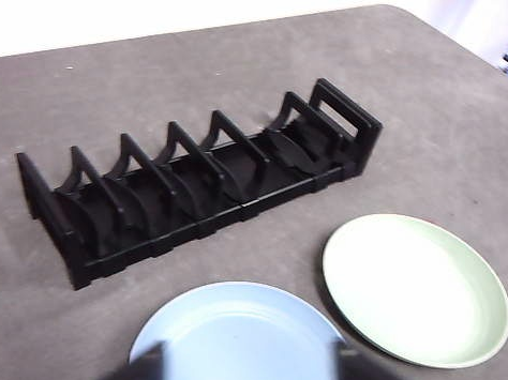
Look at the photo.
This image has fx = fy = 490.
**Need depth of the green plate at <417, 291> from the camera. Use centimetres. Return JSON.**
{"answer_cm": 53.2}

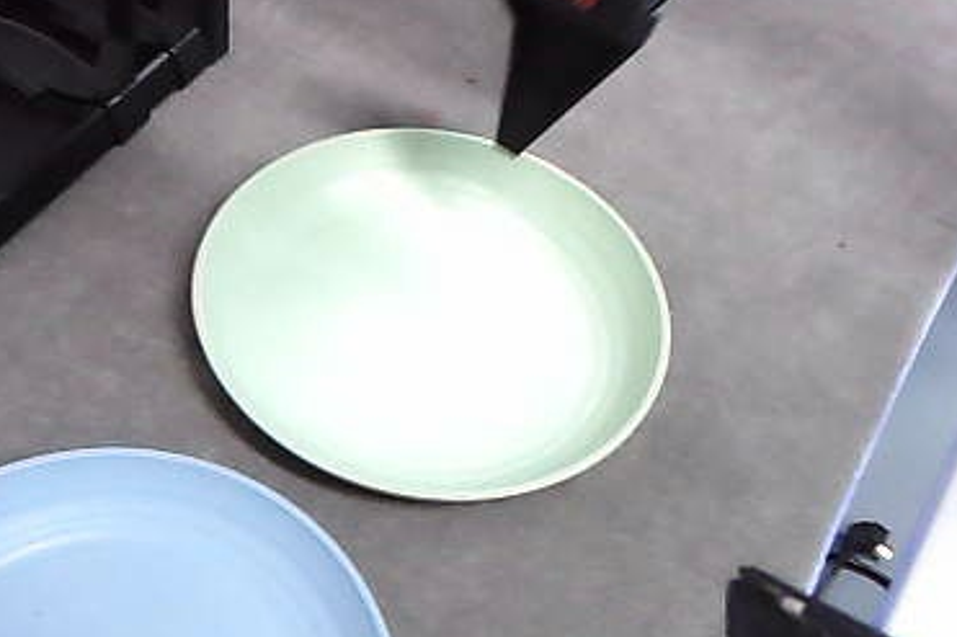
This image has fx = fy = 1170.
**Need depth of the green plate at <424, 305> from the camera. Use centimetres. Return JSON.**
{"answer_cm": 51.2}

